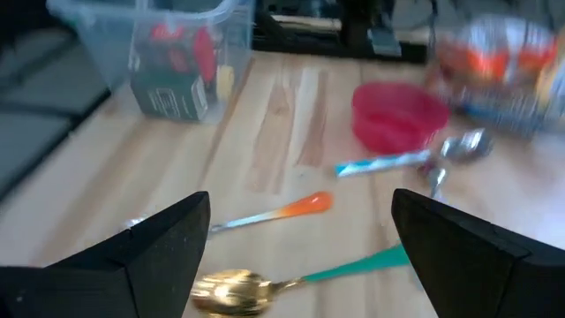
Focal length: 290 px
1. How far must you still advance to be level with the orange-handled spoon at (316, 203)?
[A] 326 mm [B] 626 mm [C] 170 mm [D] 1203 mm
C
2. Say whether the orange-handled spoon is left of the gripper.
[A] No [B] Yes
A
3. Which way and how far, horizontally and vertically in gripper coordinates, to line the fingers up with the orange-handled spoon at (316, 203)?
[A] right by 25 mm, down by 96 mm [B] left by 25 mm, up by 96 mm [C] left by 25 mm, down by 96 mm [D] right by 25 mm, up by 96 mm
A
